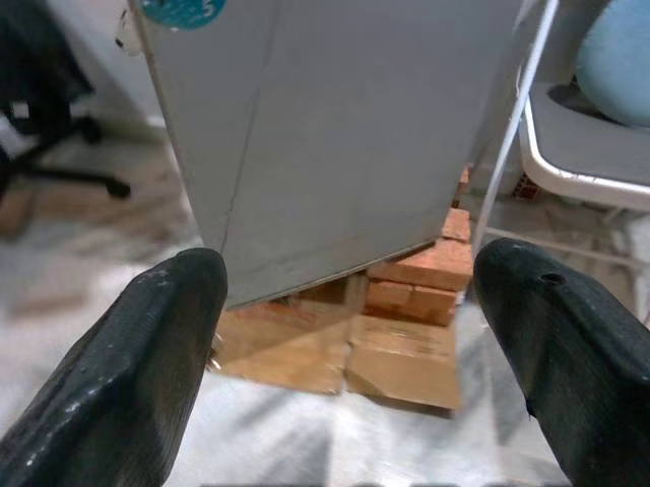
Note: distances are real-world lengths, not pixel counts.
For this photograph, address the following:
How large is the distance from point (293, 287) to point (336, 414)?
280mm

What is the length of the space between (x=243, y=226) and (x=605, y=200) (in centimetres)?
58.3

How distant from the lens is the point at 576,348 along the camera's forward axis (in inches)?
2.60

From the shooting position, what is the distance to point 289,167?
1.678 feet

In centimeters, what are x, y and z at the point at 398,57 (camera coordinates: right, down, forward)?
(8.1, -21.2, 47.7)

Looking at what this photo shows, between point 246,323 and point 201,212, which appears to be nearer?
point 201,212

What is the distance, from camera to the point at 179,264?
8.1cm

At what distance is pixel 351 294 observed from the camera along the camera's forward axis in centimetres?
96.9

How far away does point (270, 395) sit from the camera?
2.689ft

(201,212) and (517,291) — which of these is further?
(201,212)

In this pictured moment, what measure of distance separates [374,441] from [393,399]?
91mm

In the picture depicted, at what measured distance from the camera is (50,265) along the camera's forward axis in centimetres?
98.2

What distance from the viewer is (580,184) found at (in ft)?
2.207

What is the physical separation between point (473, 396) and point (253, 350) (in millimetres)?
463

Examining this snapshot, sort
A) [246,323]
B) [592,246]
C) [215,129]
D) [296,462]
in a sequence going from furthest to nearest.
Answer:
1. [592,246]
2. [246,323]
3. [296,462]
4. [215,129]

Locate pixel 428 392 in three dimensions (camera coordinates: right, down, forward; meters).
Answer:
(0.196, 0.299, 0.813)

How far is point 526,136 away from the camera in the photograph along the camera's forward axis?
2.548ft

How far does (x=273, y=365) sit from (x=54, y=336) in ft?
1.538

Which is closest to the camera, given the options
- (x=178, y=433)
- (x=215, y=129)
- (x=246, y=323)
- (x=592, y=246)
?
(x=178, y=433)

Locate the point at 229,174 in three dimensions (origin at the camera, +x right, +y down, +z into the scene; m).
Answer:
(-0.114, -0.077, 0.474)

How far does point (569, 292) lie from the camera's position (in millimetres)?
69

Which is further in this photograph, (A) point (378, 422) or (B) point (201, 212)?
(A) point (378, 422)

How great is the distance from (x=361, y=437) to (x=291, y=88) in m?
0.639
